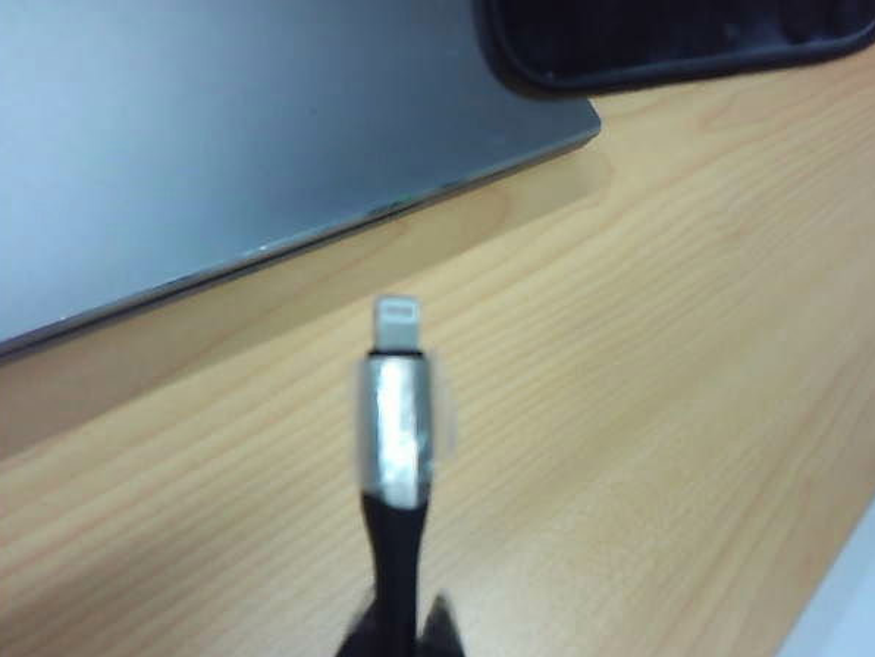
Prompt: fingertips to the laptop, full move in tool frame pls
I need it in centimetres.
Response: It's 6.6 centimeters to the left, 4.3 centimeters up and 11.1 centimeters forward.

Prompt: Robot, how far up or down in your own frame do you need to shift to line up with the black phone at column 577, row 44? I need it in centimetres.
Response: Move 7.0 centimeters up.

Prompt: In this picture, the black phone is left of the gripper or right?
Response: Right, no doubt.

